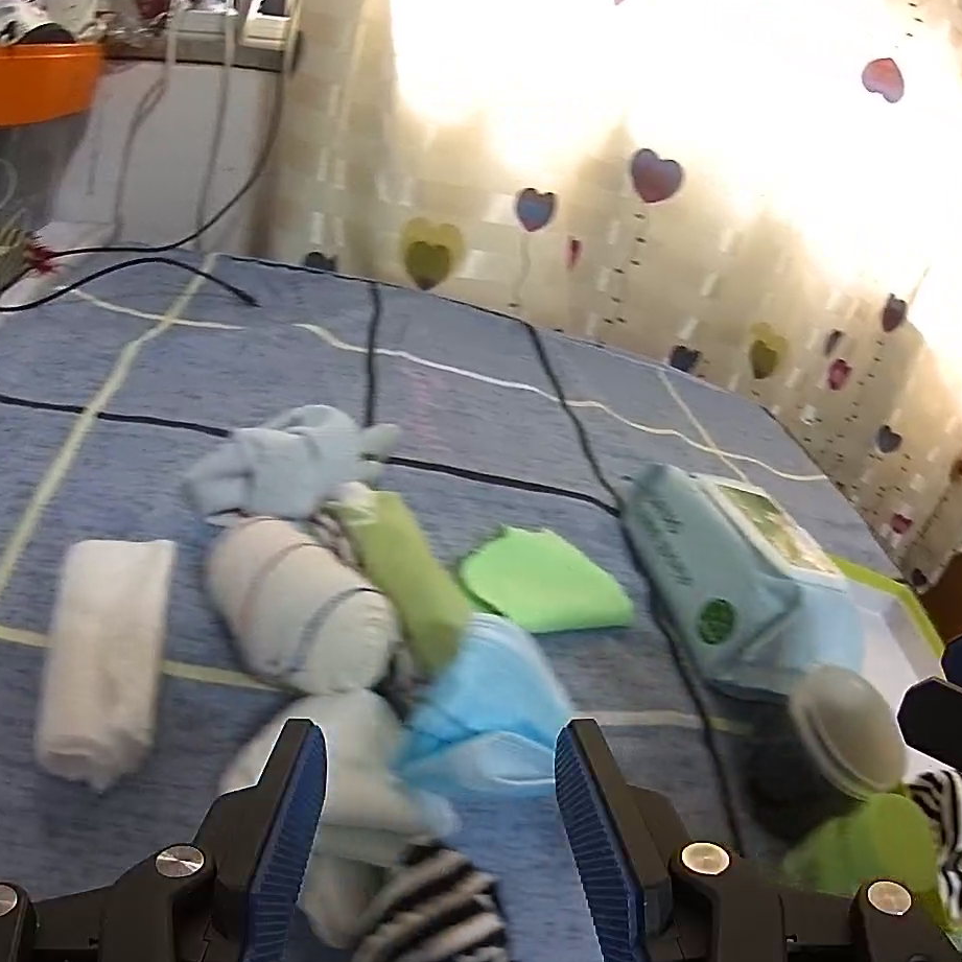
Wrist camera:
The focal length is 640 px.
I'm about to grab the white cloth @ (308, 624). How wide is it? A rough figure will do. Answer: 5 centimeters
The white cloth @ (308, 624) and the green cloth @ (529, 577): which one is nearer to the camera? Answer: the white cloth
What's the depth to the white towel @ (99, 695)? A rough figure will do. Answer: 18 centimeters
